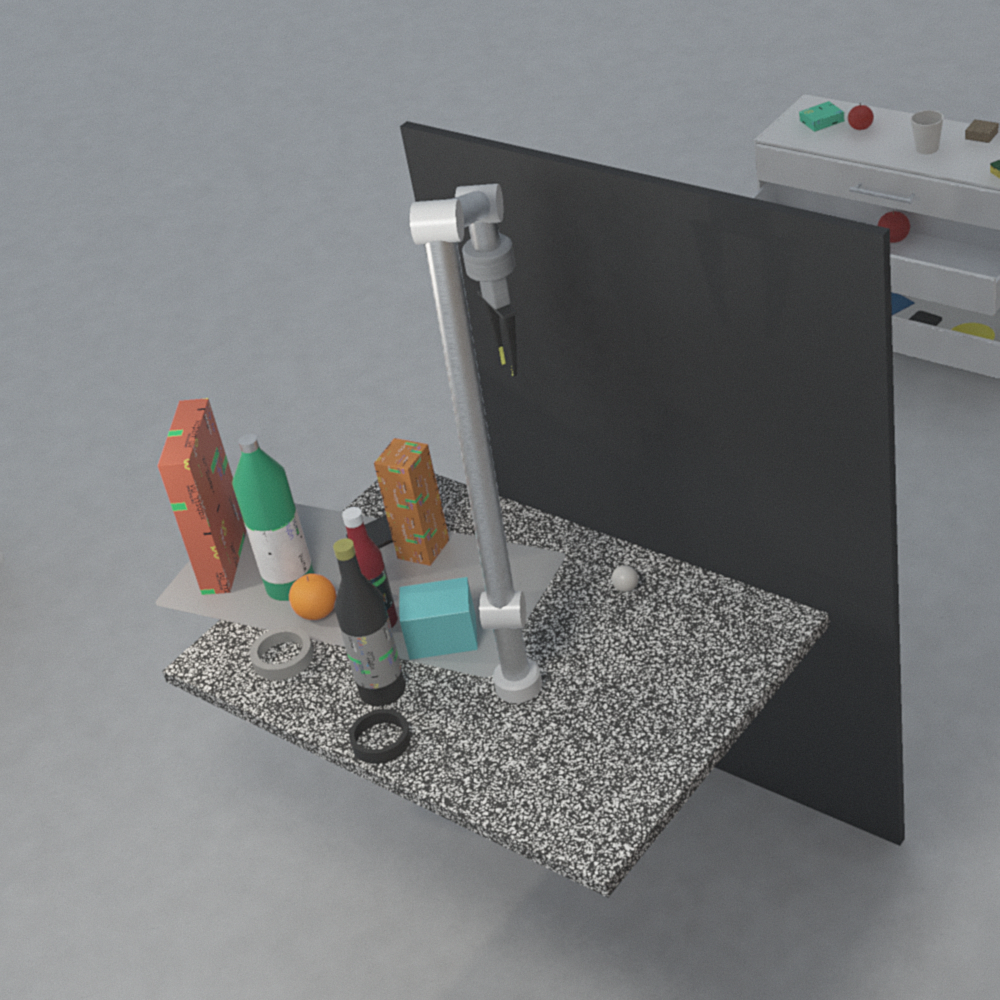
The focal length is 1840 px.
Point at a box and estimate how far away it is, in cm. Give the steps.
Pixel: (438, 618)
Endpoints: (432, 582), (443, 654)
Span in the image = sqrt((443 - 432)^2 + (654 - 582)^2) = 73 px
Physical span: about 11.6 cm
Depth = focal length * physical span / span in the image = 1840 * 11.6 / 73 = 292.4 cm
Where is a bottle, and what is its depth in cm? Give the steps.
Pixel: (366, 632)
Endpoints: (340, 628), (387, 616)
Span in the image = sqrt((387 - 340)^2 + (628 - 616)^2) = 49 px
Physical span: about 7.2 cm
Depth = focal length * physical span / span in the image = 1840 * 7.2 / 49 = 270.4 cm
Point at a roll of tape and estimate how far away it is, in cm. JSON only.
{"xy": [386, 751], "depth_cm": 276.6}
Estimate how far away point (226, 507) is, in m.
3.16
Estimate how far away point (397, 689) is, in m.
2.87
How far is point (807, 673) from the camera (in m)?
3.31
